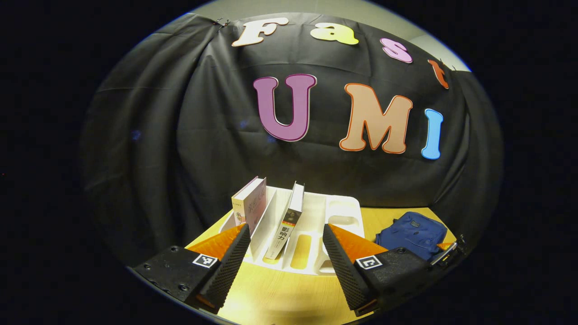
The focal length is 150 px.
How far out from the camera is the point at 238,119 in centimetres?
57.4

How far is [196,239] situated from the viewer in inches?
13.77

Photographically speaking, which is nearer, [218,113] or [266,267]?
[266,267]

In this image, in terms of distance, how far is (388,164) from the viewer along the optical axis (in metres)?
0.545

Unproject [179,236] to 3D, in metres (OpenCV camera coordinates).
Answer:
(-0.581, 0.425, 0.507)

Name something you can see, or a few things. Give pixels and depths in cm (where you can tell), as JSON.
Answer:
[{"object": "dark-spined book", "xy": [287, 223], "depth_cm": 27.9}, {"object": "white bookshelf", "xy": [316, 234], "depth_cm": 45.8}, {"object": "table", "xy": [280, 298]}, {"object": "pink book", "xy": [249, 204], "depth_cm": 31.7}]

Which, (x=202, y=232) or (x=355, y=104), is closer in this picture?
(x=355, y=104)

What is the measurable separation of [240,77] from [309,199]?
61.6 cm

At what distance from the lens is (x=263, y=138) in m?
0.604

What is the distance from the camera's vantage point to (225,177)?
678 mm

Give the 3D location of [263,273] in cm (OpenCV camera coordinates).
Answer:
(-7.3, 34.4, 29.1)

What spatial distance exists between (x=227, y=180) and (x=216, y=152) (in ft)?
0.562

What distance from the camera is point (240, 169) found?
68.0cm

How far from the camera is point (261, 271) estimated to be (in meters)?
0.298

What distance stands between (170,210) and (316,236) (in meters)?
0.684

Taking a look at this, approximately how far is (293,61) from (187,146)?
0.612 m

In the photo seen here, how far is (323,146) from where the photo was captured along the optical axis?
56.9 centimetres

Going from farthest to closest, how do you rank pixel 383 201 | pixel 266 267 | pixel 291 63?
pixel 383 201 > pixel 291 63 > pixel 266 267
